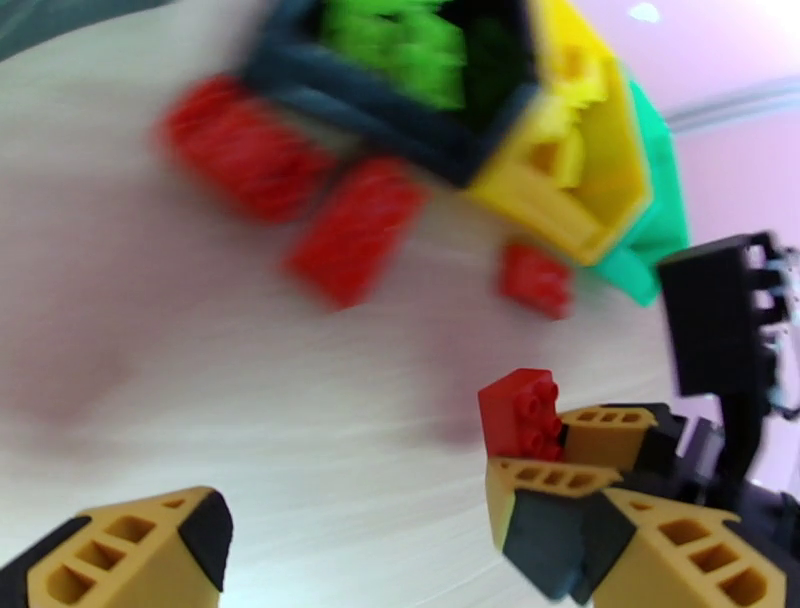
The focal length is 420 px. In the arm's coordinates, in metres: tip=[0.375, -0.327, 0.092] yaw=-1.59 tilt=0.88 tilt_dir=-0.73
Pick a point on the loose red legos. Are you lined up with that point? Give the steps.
Loose red legos: pixel (355, 231)
Going straight down, the gripper lands at: (279, 459)
Offset right in the picture ≈ 0.020 m
Offset up in the picture ≈ 0.089 m
Picture right, in the arm's axes = (cos(yaw), sin(yaw)) = (cos(-1.59), sin(-1.59)) = (-0.019, -1.000)
Picture up, in the arm's axes = (-sin(yaw), cos(yaw)) = (1.000, -0.019)
Move = offset right · picture right + offset up · picture up = 0.020 · (-0.019, -1.000) + 0.089 · (1.000, -0.019) = (0.089, -0.022) m
Goal = tip + move = (0.375, -0.327) + (0.089, -0.022) = (0.464, -0.349) m
Length of the move = √(0.089² + (-0.022)²) = 0.092 m
Lined up (within 0.02 m)? 0.092 ≥ 0.02, so no
